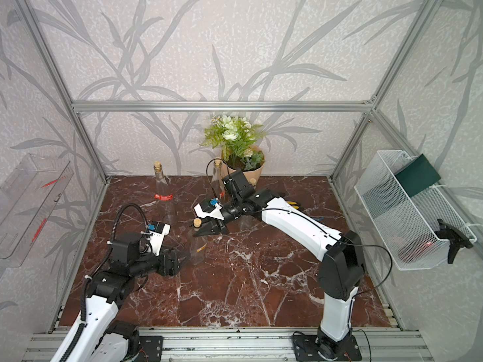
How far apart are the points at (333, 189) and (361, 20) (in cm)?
69.4
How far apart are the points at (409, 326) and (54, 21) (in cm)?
152.5
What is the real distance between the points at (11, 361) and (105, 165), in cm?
81.5
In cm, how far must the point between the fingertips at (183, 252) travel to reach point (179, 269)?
8.0
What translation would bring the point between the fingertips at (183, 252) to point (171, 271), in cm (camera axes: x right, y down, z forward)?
-2.2, 3.1, -9.0
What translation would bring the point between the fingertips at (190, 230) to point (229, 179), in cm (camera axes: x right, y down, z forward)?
11.1, -15.3, -5.2
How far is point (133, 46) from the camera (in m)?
0.821
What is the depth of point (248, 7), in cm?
74.0
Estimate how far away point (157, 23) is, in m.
0.769
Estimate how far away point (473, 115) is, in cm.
62.5
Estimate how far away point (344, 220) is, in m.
1.074
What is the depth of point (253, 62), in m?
0.862
